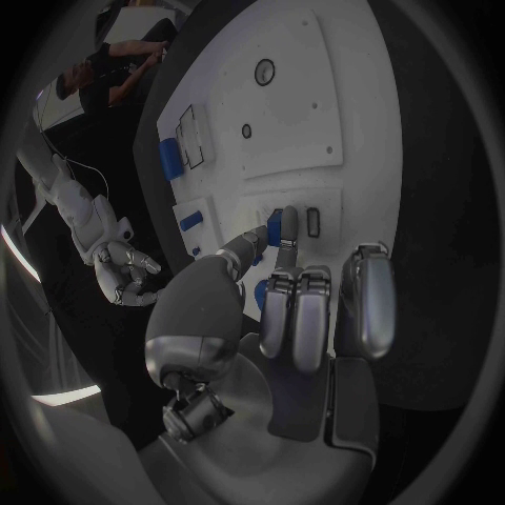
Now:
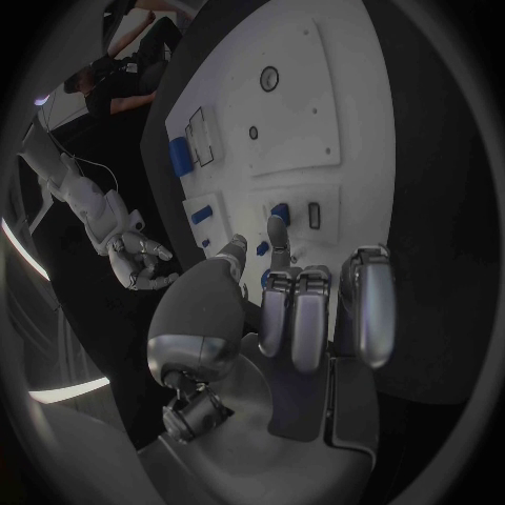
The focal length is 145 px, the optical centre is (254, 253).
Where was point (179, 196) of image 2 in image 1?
[169, 201]
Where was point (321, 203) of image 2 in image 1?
[321, 208]
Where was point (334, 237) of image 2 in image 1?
[334, 245]
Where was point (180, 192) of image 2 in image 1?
[170, 196]
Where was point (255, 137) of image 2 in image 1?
[248, 136]
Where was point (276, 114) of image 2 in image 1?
[272, 110]
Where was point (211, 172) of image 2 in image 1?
[202, 174]
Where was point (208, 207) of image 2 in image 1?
[198, 213]
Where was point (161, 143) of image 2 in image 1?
[153, 145]
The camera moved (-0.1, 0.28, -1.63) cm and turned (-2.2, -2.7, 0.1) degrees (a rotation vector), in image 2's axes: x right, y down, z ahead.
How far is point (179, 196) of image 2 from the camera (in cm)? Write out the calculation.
Same point in image 1: (169, 201)
Lens distortion: too large to triangulate
Depth by eye ≈ 36.6 cm
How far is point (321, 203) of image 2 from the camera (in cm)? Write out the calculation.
Same point in image 1: (321, 208)
Lens distortion: too large to triangulate
Depth by eye ≈ 13.1 cm
